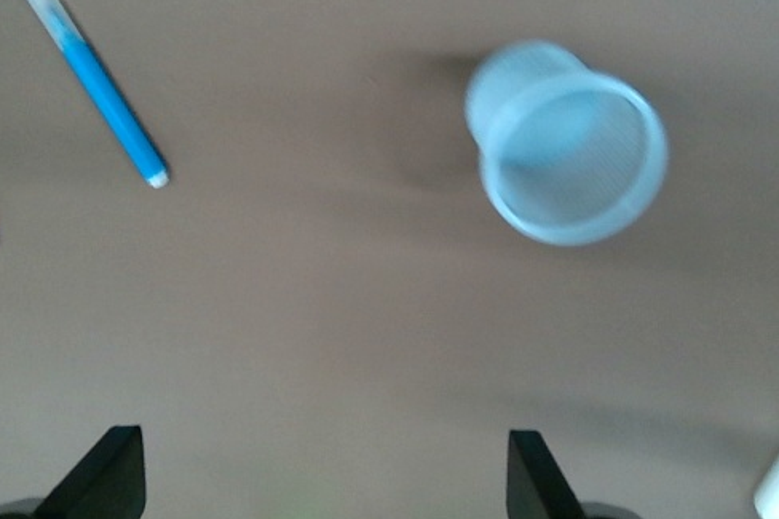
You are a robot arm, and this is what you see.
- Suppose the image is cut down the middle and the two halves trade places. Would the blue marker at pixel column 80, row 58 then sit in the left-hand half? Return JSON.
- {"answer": "no"}
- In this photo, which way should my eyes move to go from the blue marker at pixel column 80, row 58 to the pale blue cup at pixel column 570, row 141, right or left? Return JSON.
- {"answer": "right"}
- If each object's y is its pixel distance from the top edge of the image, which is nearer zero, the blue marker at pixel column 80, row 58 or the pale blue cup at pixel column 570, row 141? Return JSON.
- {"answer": "the blue marker"}
